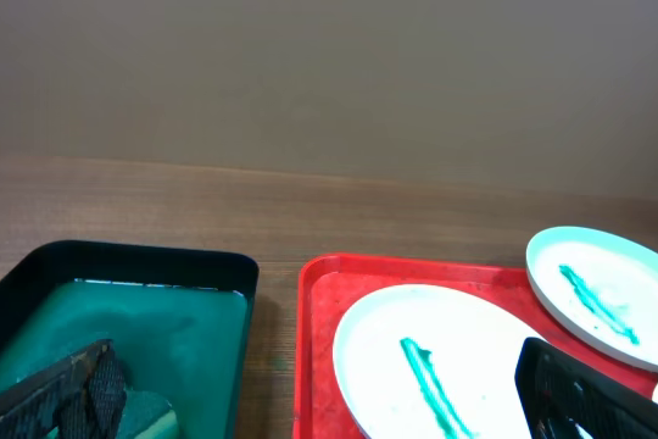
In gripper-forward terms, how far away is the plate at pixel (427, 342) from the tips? I'd say 184 millimetres.
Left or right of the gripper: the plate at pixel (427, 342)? Hmm, right.
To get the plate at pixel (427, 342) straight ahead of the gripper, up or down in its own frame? It's down.
